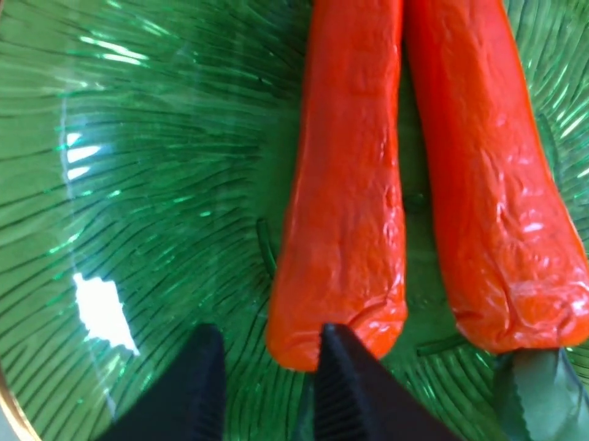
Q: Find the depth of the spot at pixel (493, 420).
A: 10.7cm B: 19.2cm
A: B
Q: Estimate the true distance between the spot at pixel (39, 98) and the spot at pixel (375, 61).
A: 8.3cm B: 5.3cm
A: A
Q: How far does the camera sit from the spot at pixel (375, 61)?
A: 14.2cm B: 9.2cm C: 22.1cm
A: A
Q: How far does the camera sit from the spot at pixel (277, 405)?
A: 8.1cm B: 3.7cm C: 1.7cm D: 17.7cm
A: D
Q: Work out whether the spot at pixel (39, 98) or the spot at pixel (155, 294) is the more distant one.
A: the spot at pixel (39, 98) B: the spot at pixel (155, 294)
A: B
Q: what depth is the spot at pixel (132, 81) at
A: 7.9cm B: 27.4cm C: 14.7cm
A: C
